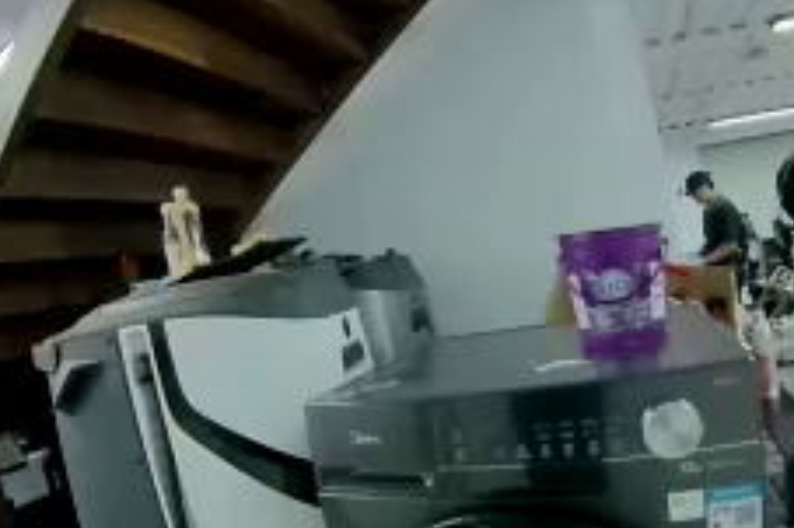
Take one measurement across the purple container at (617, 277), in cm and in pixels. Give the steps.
True size ~ 13.2 cm
Edges: (571, 298), (661, 288)
Size in pixels = sqrt((661 - 571)**2 + (298 - 288)**2) = 91 px
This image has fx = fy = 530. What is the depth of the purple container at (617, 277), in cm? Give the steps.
Depth = focal length * true size / size in pixels = 530 * 13.2 / 91 = 76.9 cm
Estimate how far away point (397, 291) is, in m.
1.718
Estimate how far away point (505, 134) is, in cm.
201.6
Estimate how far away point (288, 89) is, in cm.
188.6
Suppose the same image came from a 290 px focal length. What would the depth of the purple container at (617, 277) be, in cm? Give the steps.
Depth = focal length * true size / size in pixels = 290 * 13.2 / 91 = 42.1 cm
